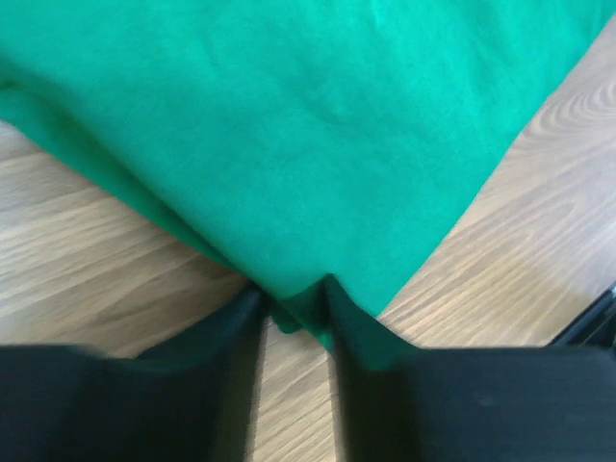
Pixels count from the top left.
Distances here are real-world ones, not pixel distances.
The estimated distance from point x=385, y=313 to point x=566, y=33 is 20 centimetres.
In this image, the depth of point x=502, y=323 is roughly 27 centimetres.
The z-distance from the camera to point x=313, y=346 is 18 centimetres.
